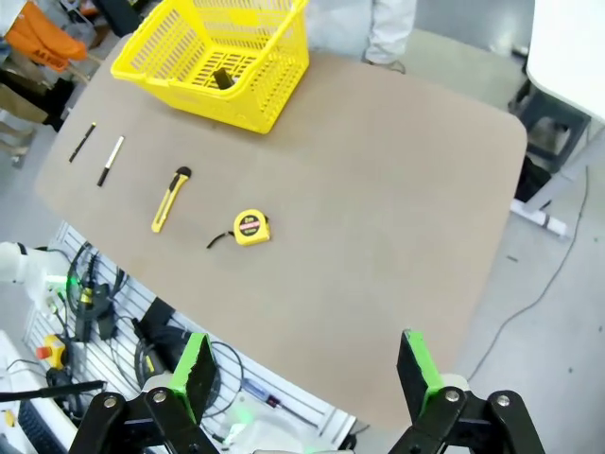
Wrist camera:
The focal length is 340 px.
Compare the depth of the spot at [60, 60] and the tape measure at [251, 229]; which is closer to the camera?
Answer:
The nearer to the camera, of the spot at [60, 60] and the tape measure at [251, 229], is the tape measure at [251, 229].
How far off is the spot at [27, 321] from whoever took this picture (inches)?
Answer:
Looking through the camera, the spot at [27, 321] is about 35.7 in away.
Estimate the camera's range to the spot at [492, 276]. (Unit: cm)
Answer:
The range from the camera to the spot at [492, 276] is 132.0 cm.
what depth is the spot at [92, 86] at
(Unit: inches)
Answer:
The z-distance from the camera to the spot at [92, 86] is 34.2 in.
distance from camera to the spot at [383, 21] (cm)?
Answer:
The spot at [383, 21] appears at a camera distance of 68.2 cm.
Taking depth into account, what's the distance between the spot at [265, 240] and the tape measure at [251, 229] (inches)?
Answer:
A string stretched from the spot at [265, 240] to the tape measure at [251, 229] would measure 1.2 in.
